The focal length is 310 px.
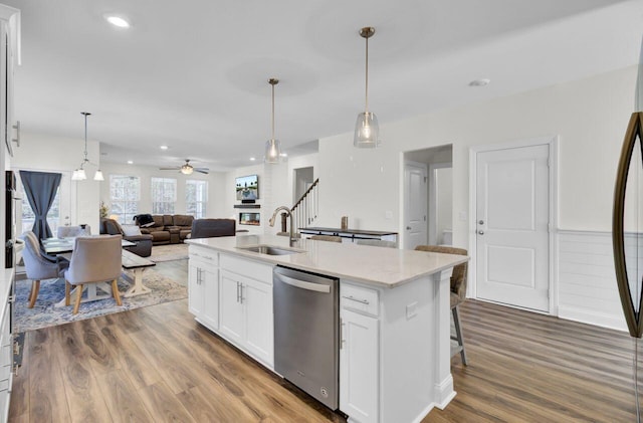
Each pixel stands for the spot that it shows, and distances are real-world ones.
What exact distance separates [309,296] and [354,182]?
391cm

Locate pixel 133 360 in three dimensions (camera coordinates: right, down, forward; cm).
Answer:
(-152, 120, 250)

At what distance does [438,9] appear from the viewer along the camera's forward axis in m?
2.14

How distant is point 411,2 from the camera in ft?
6.81

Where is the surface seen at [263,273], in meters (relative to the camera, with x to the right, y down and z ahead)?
(-0.43, 0.46, 2.29)

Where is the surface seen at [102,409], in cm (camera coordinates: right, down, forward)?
(-134, 121, 190)

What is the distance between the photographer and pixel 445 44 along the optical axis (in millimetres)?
2592

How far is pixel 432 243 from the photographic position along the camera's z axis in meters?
5.97

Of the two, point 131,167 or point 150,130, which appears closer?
point 150,130

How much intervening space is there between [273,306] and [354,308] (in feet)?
2.39

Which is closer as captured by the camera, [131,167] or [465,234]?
[465,234]

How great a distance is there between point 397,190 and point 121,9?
399cm

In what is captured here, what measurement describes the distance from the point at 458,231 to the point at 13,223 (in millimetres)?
4458

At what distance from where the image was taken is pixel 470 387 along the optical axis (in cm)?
212

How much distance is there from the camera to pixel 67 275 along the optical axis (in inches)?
142

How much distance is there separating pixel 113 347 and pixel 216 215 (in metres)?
9.83

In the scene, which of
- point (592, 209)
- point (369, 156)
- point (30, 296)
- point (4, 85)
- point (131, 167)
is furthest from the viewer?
point (131, 167)

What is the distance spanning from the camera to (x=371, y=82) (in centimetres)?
342

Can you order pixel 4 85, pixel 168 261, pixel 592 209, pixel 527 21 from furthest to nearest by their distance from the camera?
pixel 168 261, pixel 592 209, pixel 527 21, pixel 4 85

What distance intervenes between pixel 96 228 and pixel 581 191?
821 cm

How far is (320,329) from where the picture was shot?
1831 mm

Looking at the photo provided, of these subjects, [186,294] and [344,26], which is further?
[186,294]

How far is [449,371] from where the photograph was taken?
2.07 meters
